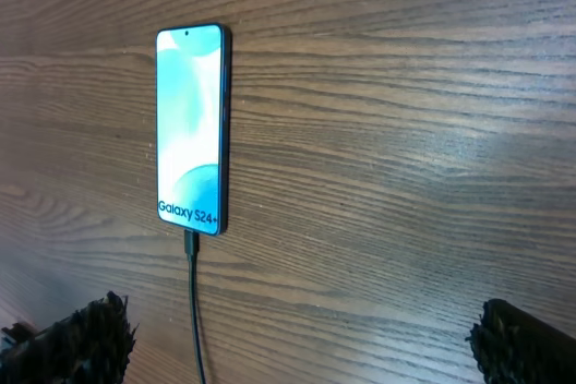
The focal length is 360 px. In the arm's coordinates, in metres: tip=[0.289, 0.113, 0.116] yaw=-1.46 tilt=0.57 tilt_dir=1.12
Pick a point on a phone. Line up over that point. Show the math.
Phone: at (194, 47)
Where the gripper would land: (415, 220)
Error right in the image ≈ -0.163 m
Error up in the image ≈ 0.114 m
Image right, in the arm's axes = (cos(yaw), sin(yaw)) = (cos(-1.46), sin(-1.46)) = (0.111, -0.994)
Image up, in the arm's axes = (-sin(yaw), cos(yaw)) = (0.994, 0.111)
Move = error right · image right + error up · image up = -0.163 · (0.111, -0.994) + 0.114 · (0.994, 0.111) = (0.095, 0.175) m
Target = tip + move = (0.289, 0.113) + (0.095, 0.175) = (0.384, 0.288) m
Length of the move = √(0.095² + 0.175²) = 0.199 m
Already lined up (within 0.02 m)? 0.199 ≥ 0.02, so no
